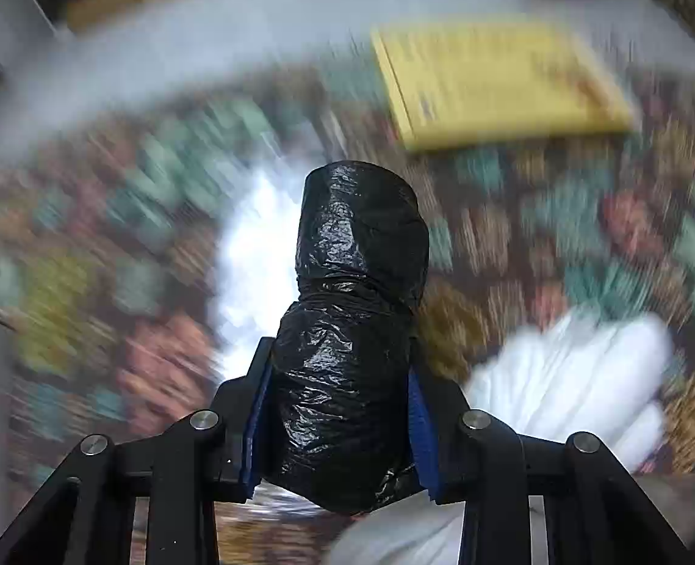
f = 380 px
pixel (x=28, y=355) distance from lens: 0.213 metres
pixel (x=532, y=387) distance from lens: 0.110 metres
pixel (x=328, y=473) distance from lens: 0.087 metres
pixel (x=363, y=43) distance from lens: 0.290 metres
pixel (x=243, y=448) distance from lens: 0.072 metres
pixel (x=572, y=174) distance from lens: 0.207 metres
